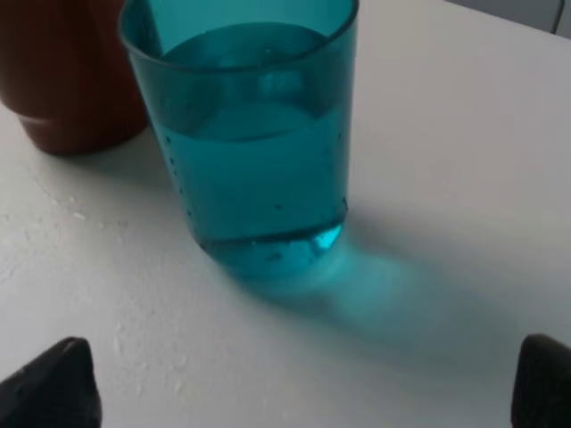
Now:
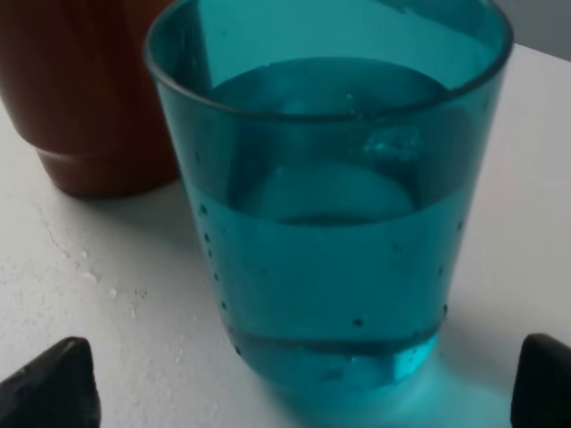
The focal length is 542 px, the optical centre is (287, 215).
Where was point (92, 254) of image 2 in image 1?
[79, 198]
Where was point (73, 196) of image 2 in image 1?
[55, 155]
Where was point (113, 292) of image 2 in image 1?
[101, 225]
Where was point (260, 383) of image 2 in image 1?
[223, 274]
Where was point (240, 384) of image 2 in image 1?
[208, 276]
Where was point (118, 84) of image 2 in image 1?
[84, 58]
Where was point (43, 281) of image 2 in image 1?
[43, 222]
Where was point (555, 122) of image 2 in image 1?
[444, 61]
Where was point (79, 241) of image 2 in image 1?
[67, 189]
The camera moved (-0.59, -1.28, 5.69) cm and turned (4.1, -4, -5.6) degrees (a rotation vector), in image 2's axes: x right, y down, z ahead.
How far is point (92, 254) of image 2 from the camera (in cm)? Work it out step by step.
In image 1: (79, 198)
Lens distortion: small
With the camera's turn undone = (79, 198) rotated by (-4.1, 4, 5.6) degrees = (122, 219)
Disparity in y = 219 - 254 = -35 px
Pixels from centre = 219 - 215 = 4 px
Depth = (focal length * move down - pixels from centre * move ahead) / disparity = (542 * (-1.28) - 4 * 5.69) / (-35) = (-693.76 - 22.76) / (-35) = -716.52 / (-35) = 20.5 cm
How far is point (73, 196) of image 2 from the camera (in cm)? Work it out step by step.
In image 1: (55, 155)
Lens distortion: small
With the camera's turn undone = (55, 155) rotated by (-4.1, 4, 5.6) degrees = (105, 175)
Disparity in x = 105 - 73 = 32 px
Pixels from centre = 105 - 287 = -182 px
Depth = (focal length * move right - pixels from centre * move ahead) / disparity = (542 * (-0.59) - (-182) * 5.69) / 32 = (-319.78 - (-1035.58)) / 32 = 715.8 / 32 = 22.4 cm
